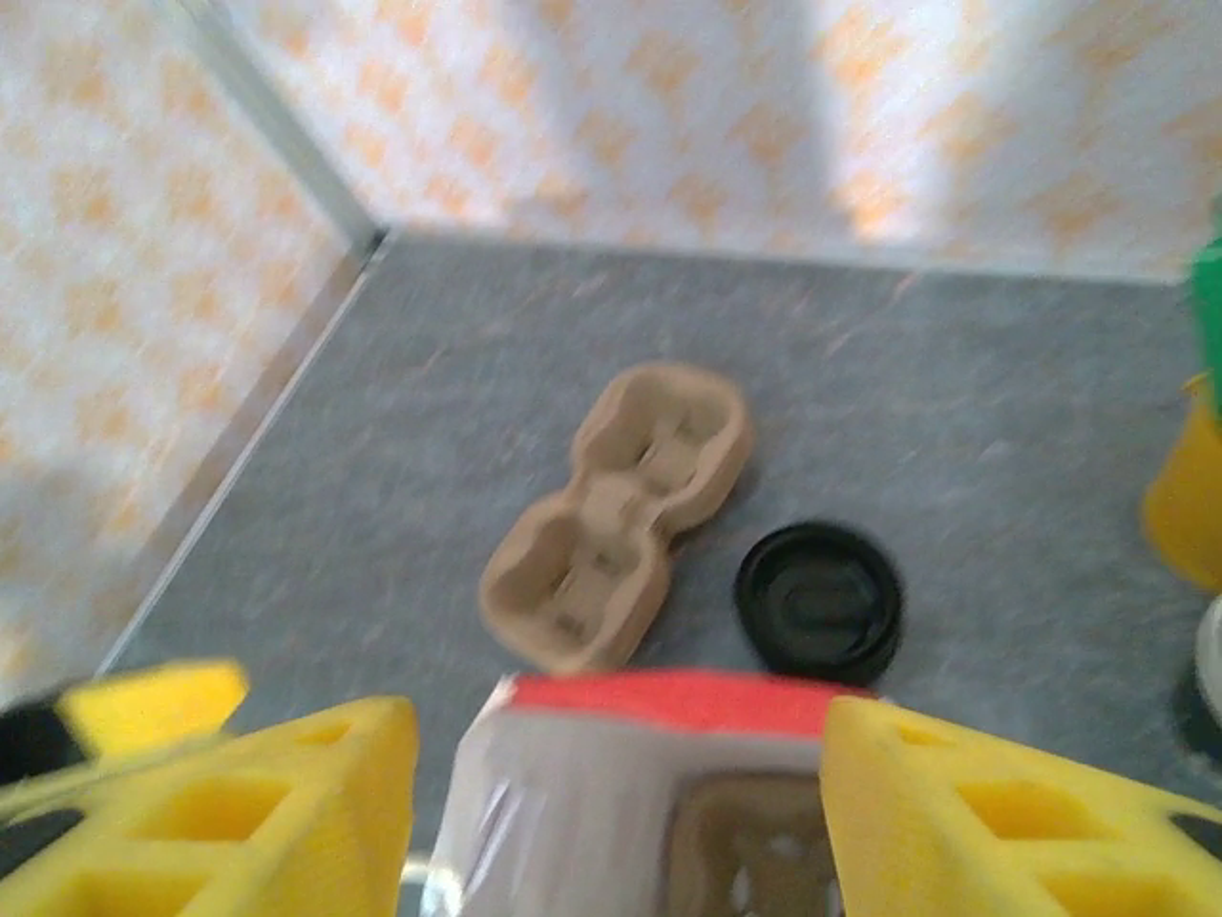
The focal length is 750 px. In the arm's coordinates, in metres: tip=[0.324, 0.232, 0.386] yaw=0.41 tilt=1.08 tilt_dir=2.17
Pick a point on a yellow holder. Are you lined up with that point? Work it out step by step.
Yellow holder: at (1180, 511)
Going straight down, the gripper lands at: (859, 902)
Offset right in the image ≈ 0.197 m
Offset up in the image ≈ 0.170 m
Image right, in the arm's axes = (cos(yaw), sin(yaw)) = (cos(0.41), sin(0.41)) = (0.917, 0.399)
Image up, in the arm's axes = (-sin(yaw), cos(yaw)) = (-0.399, 0.917)
Move = offset right · image right + offset up · image up = 0.197 · (0.917, 0.399) + 0.170 · (-0.399, 0.917) = (0.113, 0.234) m
Goal = tip + move = (0.324, 0.232) + (0.113, 0.234) = (0.437, 0.466) m
Length of the move = √(0.113² + 0.234²) = 0.260 m
Lined up (within 0.02 m)? 0.260 ≥ 0.02, so no
